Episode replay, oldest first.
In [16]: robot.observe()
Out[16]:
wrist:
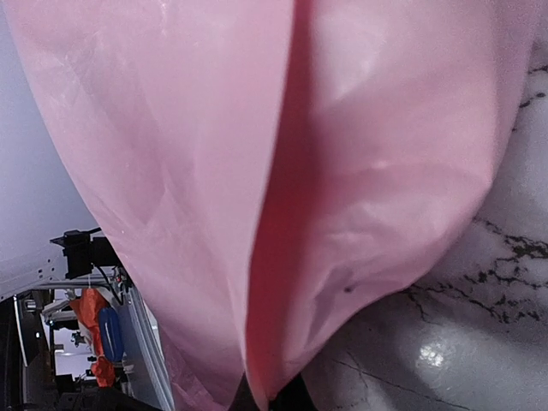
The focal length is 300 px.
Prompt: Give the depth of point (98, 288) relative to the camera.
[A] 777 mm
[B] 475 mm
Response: A

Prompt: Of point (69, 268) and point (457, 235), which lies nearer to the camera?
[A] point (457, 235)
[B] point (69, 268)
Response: A

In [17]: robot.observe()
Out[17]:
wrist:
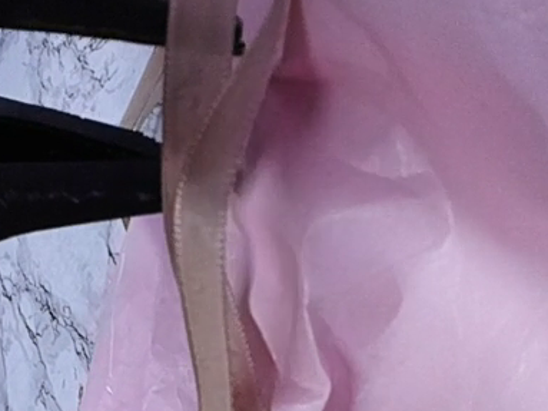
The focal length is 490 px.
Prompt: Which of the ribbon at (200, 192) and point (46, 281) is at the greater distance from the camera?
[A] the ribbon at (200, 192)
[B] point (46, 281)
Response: B

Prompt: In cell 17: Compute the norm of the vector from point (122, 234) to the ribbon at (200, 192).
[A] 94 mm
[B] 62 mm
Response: A

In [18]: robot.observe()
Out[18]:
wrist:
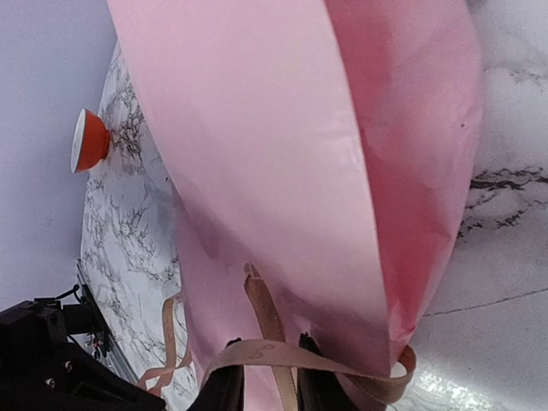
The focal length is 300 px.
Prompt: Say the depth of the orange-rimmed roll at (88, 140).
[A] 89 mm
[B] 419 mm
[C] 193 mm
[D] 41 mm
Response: B

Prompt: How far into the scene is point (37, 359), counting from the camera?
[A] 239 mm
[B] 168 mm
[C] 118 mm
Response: C

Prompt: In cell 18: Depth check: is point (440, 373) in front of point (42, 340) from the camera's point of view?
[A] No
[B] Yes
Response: B

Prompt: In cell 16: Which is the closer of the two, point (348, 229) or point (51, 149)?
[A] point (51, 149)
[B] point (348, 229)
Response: B

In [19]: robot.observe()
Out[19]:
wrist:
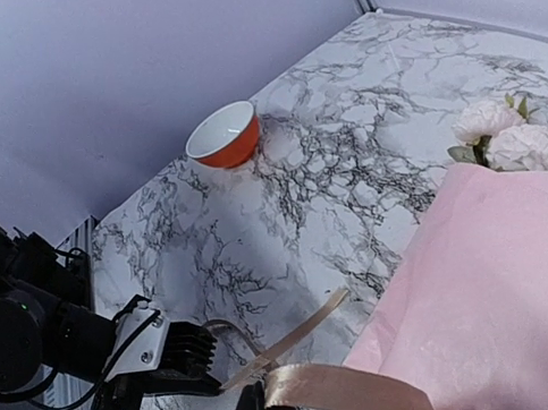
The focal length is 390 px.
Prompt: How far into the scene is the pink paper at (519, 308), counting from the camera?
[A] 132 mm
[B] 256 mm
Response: A

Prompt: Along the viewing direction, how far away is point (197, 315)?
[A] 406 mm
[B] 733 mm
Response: A

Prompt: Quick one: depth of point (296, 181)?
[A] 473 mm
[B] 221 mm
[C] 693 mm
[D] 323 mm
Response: A

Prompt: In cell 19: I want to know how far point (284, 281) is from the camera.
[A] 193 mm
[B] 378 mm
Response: B

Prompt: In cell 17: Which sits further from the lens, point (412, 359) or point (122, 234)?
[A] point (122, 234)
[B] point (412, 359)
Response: A

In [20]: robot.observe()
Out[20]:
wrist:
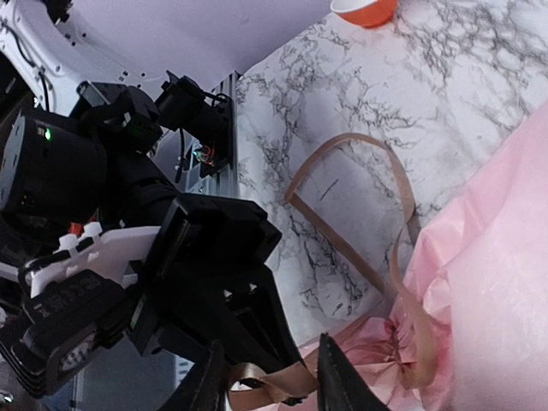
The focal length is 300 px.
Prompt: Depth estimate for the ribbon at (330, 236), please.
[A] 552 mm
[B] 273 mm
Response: B

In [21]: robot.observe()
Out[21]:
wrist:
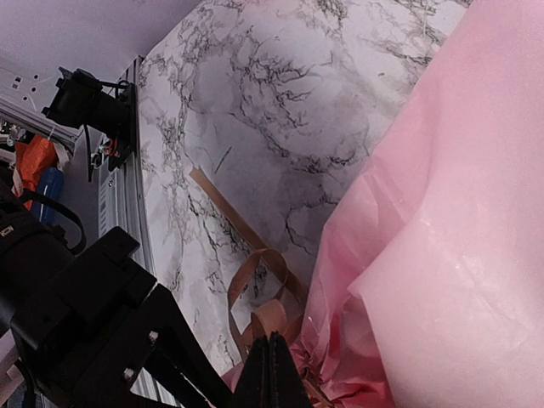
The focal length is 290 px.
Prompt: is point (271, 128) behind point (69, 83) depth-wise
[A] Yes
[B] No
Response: B

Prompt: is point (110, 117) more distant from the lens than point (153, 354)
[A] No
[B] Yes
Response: B

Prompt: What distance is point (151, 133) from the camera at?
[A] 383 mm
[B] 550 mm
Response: A

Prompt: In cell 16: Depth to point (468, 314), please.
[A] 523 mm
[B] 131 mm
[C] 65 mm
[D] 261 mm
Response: C

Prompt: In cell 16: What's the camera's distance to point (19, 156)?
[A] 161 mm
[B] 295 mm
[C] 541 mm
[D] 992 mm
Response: C

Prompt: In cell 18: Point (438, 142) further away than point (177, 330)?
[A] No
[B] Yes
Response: A

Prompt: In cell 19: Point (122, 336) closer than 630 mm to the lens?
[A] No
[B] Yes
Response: B

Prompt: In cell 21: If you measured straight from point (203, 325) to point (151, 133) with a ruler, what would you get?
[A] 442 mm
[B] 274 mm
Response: B

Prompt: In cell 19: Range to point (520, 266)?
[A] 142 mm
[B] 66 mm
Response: A

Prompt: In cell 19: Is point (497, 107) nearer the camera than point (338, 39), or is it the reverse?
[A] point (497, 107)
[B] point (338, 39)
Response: A

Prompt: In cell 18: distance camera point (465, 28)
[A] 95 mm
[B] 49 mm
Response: A

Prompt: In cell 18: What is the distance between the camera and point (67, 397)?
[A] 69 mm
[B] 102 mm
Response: B

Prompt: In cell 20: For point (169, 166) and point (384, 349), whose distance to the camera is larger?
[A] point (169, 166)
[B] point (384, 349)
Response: A

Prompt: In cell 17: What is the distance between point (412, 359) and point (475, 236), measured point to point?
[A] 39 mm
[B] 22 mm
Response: B

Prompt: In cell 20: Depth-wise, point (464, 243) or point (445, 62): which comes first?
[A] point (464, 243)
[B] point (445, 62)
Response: A

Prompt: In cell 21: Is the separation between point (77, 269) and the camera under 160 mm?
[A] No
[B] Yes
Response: B

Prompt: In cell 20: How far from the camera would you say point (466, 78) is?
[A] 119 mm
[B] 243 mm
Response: B

